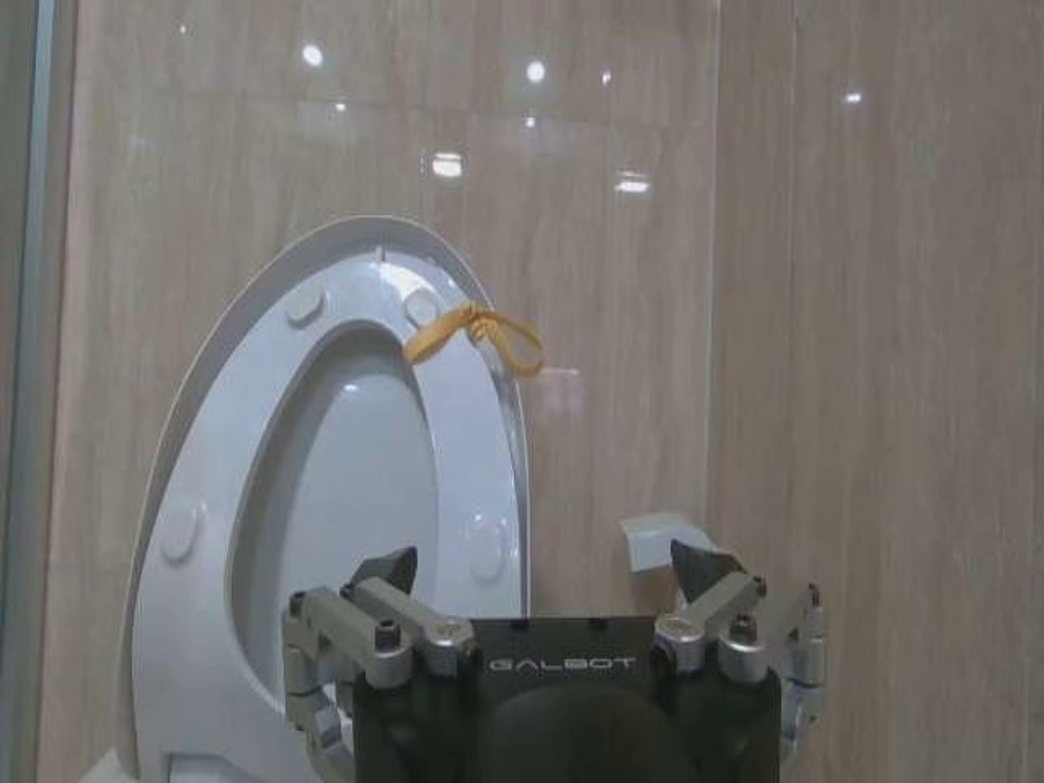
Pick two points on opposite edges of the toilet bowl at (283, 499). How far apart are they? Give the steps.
Actual size ~ 37.4 cm
Edges: (147, 499), (526, 499)
Apparent size = 526 - 147 = 379 px
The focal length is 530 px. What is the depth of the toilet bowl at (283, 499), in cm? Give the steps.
Depth = focal length * actual size / apparent size = 530 * 37.4 / 379 = 52.3 cm
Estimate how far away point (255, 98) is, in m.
0.745
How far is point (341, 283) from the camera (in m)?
0.585
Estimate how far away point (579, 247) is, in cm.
70.4
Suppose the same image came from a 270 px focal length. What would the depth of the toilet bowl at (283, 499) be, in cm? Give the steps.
Depth = focal length * actual size / apparent size = 270 * 37.4 / 379 = 26.6 cm
